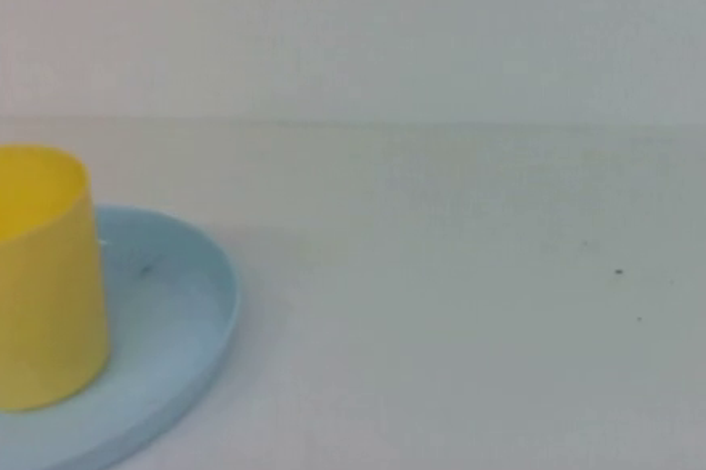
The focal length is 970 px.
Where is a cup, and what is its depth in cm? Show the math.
Location: (42, 275)
Opposite edges: (48, 148), (48, 405)
Size in pixels = 405 - 148 = 257 px
Physical size ≈ 10.1 cm
Depth = focal length × physical size / size in pixels = 970 × 10.1 / 257 = 38.1 cm
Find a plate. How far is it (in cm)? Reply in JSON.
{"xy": [167, 336], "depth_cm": 42.3}
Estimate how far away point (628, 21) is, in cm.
55.1
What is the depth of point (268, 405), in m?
0.39
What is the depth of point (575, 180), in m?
0.52
